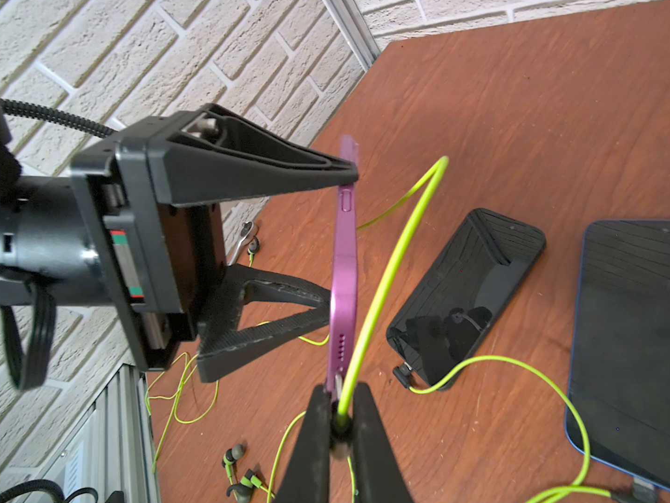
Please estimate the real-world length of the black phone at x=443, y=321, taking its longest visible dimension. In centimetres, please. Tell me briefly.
around 15.8 cm

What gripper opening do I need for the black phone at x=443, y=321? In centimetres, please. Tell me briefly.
I'd put it at 6.8 cm.

